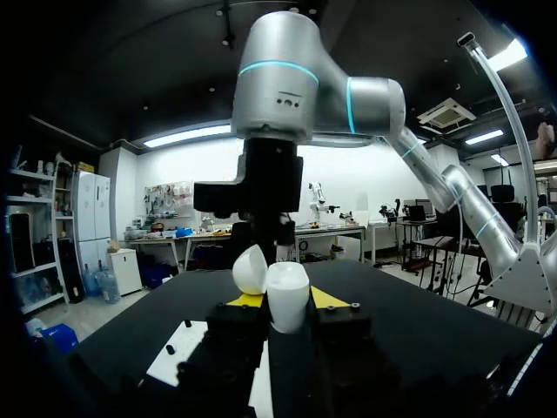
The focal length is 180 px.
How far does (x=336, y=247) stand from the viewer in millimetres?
2982

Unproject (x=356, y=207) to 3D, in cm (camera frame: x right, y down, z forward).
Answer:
(111.8, -20.1, 302.5)

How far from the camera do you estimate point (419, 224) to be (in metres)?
2.098

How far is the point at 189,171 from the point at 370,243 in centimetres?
358.7

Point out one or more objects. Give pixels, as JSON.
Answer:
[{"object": "case", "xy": [288, 283]}]

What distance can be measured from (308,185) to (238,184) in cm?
285.4

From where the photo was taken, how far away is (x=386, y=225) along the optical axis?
275.4 centimetres

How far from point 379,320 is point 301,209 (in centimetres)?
279.6

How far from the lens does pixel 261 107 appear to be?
147 mm

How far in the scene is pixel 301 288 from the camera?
9.9cm

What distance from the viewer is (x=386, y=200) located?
129.83 inches

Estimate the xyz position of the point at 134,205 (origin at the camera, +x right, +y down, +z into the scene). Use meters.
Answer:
(-3.212, -0.275, 2.731)

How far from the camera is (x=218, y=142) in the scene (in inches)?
118.31

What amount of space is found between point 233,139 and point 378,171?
9.390ft

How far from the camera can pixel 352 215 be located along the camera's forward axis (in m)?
2.592

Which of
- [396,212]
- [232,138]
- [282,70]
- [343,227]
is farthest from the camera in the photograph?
[232,138]

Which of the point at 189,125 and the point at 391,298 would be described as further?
the point at 189,125

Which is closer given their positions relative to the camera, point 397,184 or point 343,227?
point 343,227
